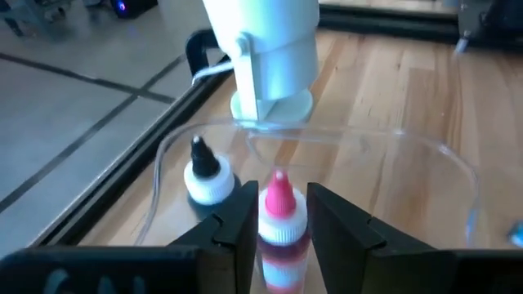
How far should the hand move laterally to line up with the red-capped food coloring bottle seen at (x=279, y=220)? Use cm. left by 0.4
